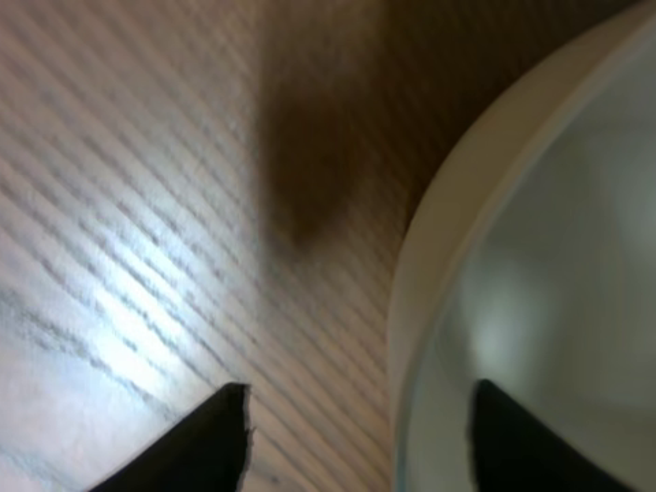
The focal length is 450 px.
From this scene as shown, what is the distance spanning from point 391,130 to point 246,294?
0.062m

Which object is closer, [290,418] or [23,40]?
[23,40]

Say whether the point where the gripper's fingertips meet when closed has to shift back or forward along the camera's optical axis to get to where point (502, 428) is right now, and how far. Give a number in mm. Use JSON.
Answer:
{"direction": "back", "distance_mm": 22}

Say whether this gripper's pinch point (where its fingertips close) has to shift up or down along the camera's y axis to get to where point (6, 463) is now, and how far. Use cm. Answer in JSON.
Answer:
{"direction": "down", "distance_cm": 3.4}

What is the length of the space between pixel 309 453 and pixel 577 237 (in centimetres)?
11.2

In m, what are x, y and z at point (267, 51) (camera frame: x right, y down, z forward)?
(-0.015, -0.048, 0.110)

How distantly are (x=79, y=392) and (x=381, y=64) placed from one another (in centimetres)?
12.8

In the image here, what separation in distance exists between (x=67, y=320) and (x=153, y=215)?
4.0 centimetres

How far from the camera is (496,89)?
4.71 inches

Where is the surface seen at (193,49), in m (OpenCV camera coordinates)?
(-0.033, -0.048, 0.109)

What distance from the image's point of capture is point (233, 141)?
0.117m

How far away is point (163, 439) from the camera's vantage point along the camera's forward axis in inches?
2.76

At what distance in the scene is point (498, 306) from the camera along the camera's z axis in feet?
0.422

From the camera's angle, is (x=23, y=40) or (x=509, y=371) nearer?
(x=23, y=40)

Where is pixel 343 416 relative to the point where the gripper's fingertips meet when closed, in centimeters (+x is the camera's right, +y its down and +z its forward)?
(0.2, 2.3, 5.4)

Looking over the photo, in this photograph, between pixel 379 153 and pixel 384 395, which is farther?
pixel 384 395

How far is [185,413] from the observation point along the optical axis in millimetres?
142

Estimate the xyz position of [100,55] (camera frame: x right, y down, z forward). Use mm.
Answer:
(-54, -45, 107)

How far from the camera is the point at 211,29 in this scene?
10.8cm

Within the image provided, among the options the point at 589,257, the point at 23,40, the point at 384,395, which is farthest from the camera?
the point at 384,395

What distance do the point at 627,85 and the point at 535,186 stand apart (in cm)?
3.4

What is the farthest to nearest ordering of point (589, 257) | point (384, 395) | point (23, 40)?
point (384, 395), point (589, 257), point (23, 40)

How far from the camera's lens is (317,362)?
0.141m

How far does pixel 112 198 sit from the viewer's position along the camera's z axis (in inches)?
4.66

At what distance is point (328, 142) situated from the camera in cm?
11.9

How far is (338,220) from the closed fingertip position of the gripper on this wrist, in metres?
0.052

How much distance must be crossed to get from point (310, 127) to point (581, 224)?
8.2cm
